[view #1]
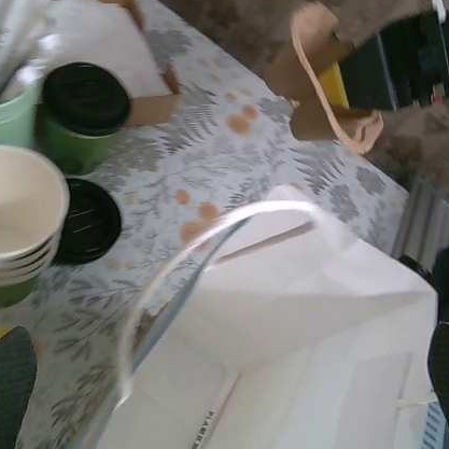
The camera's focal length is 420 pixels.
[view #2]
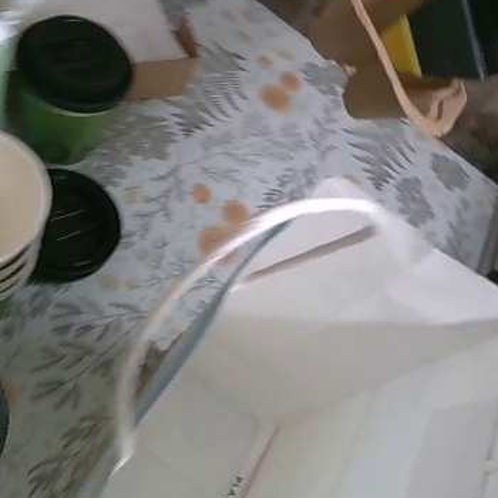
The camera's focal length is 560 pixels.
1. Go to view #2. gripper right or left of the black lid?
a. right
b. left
a. right
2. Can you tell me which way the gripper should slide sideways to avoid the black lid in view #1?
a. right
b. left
a. right
